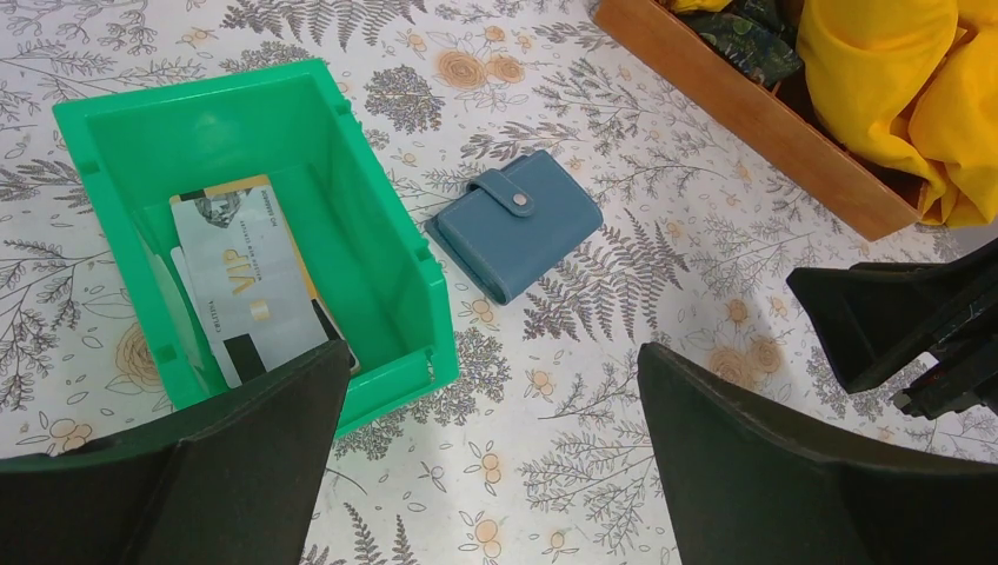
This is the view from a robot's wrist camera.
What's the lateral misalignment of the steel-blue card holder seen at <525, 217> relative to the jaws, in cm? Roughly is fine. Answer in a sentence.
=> The arm's lateral step to align the jaws with the steel-blue card holder seen at <525, 217> is 2 centimetres to the right.
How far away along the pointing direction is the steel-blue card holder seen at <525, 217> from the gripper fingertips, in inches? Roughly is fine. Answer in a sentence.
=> In the gripper's forward direction, the gap from the tips to the steel-blue card holder seen at <525, 217> measures 7 inches.
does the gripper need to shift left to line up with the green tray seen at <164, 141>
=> yes
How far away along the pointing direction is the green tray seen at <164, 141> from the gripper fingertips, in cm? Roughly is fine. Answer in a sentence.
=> Along the gripper's pointing direction, the green tray seen at <164, 141> lies ahead of the fingertips by 14 centimetres.
